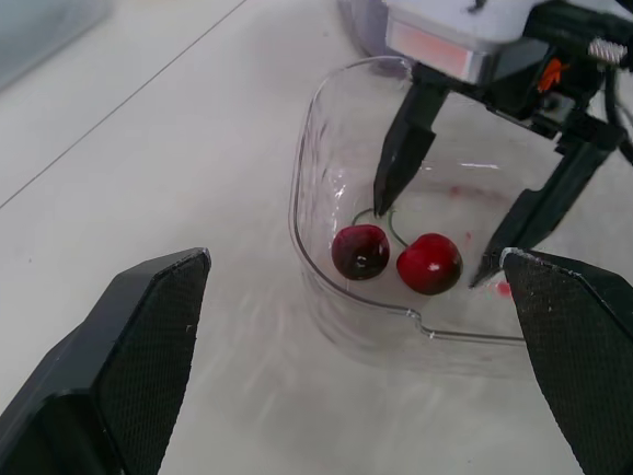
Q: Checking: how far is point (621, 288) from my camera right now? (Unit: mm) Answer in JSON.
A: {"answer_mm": 71}
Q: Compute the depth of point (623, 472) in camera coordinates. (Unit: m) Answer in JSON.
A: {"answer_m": 0.06}
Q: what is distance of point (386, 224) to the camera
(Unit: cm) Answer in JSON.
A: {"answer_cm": 25}
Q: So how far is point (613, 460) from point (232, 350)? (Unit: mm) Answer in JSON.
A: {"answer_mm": 172}
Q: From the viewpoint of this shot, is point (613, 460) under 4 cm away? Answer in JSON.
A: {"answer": false}
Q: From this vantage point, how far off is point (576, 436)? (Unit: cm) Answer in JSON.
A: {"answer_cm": 7}
